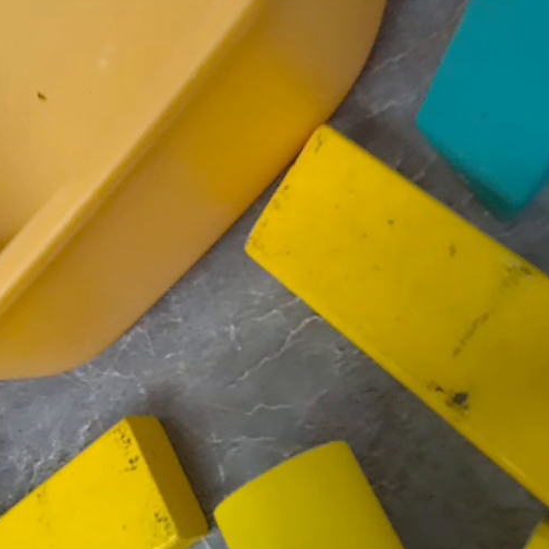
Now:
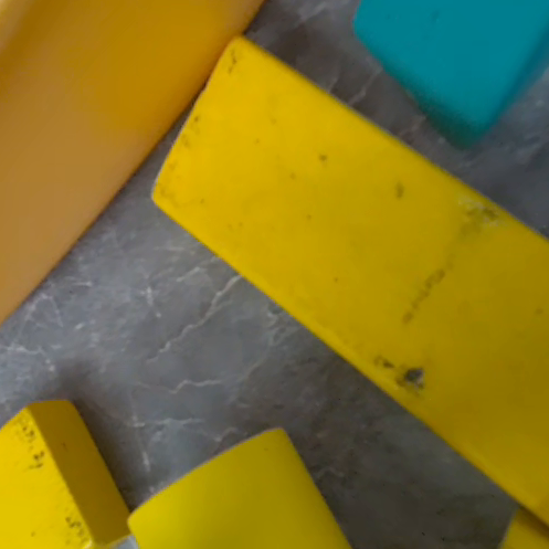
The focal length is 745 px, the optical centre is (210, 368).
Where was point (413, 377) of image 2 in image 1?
[460, 399]
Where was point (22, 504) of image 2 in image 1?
[116, 501]
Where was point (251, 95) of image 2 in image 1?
[332, 171]
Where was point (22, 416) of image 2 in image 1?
[120, 427]
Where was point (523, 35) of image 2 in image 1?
out of view
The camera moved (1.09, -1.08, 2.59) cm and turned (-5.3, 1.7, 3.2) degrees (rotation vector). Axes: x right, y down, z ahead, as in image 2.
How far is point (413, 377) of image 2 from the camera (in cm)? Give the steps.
Same point in image 1: (460, 399)
Lens distortion: small
With the camera's turn undone = (460, 399) rotated by (5.3, -1.7, -3.2) degrees = (435, 317)
Parallax in y = 317 − 377 = -60 px
Pixels from centre = 317 − 368 = -51 px
Depth = (focal length × move down − pixels from centre × move ahead) ÷ parallax = (745 × (-1.08) − (-51) × 2.59) ÷ (-60) = (-804.6 − (-132.09)) ÷ (-60) = -672.51 ÷ (-60) = 11.2 cm
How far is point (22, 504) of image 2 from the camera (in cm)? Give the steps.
Same point in image 1: (116, 501)
Lens distortion: small, but non-square pixels can throw off triangulation
Estimated depth ≈ 14.4 cm
